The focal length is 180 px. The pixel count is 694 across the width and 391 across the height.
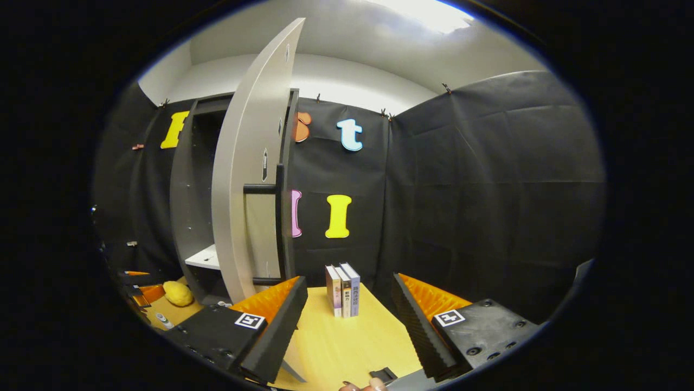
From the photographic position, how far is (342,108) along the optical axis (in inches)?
43.78

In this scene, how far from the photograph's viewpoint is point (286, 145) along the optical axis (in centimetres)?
42.8

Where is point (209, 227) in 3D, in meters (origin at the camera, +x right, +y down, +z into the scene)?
(-0.550, 0.124, 0.520)

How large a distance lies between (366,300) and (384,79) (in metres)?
2.17

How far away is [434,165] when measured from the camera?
0.90 m

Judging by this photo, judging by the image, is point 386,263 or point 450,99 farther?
point 386,263

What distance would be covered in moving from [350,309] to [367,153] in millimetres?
1067

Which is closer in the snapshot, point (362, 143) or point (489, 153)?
point (489, 153)

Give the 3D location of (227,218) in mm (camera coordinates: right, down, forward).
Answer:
(-82, 14, 97)

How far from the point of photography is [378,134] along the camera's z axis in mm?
1221

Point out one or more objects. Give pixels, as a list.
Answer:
- yellow wooden worktop [347, 339]

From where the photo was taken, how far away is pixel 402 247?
1071 millimetres

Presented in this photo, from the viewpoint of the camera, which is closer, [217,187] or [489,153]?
[217,187]

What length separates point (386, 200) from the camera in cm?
124.0

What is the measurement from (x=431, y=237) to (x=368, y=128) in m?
0.94

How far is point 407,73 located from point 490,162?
6.110 ft

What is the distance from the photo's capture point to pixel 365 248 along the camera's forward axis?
118.3 cm

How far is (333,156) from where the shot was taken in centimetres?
107.8
